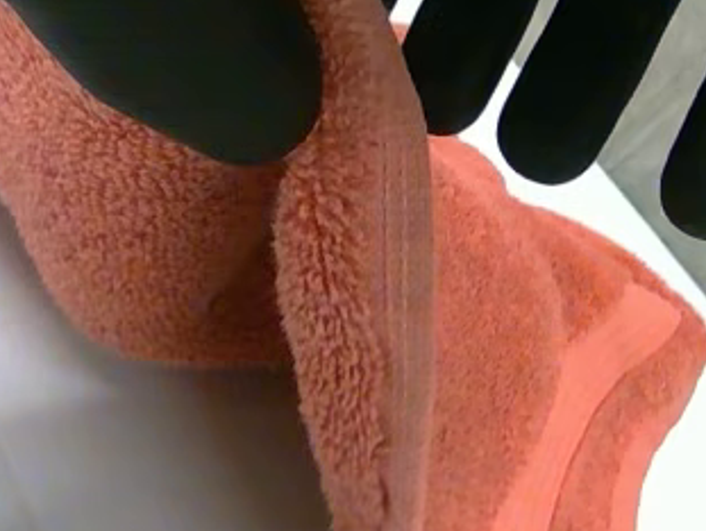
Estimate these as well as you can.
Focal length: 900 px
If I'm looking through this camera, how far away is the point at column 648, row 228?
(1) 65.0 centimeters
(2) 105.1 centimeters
1
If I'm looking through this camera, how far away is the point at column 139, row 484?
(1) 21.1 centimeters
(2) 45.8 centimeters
1
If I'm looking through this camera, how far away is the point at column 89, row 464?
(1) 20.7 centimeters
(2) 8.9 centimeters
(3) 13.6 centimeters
1
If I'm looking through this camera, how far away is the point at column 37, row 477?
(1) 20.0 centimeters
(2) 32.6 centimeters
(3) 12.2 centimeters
1
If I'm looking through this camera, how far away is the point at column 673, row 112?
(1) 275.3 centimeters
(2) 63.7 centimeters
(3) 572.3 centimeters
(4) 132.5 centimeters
2
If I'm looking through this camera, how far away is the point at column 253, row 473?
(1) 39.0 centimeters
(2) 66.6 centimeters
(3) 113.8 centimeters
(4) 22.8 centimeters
4
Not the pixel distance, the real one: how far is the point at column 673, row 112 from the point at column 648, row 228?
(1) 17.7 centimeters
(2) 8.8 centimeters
2
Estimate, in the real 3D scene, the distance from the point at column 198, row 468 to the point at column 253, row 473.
1.4 centimeters
